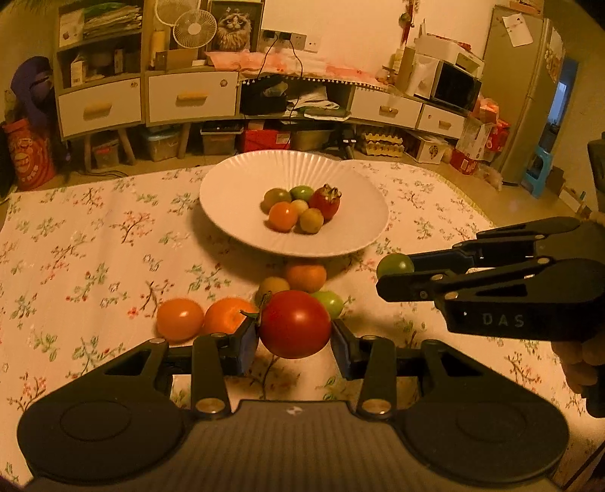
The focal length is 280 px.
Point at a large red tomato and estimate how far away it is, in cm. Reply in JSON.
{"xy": [295, 328], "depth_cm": 11.6}
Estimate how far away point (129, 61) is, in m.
0.68
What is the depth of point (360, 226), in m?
0.25
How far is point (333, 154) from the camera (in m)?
1.16
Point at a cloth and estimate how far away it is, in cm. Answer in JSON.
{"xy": [91, 258], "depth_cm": 20.2}
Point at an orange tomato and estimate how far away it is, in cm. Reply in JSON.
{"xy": [282, 214], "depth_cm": 24.5}
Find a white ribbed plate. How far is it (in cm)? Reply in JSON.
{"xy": [234, 188], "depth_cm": 27.3}
